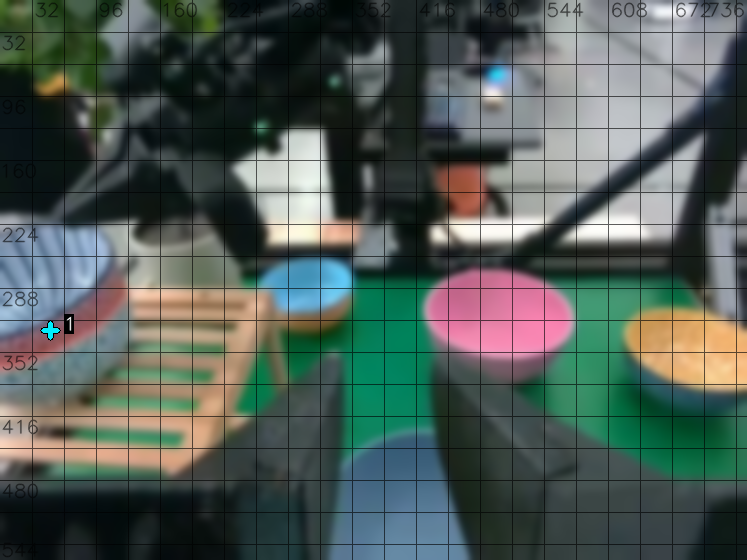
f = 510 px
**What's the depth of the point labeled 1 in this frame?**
0.287 meters

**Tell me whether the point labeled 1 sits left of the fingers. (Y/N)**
Y

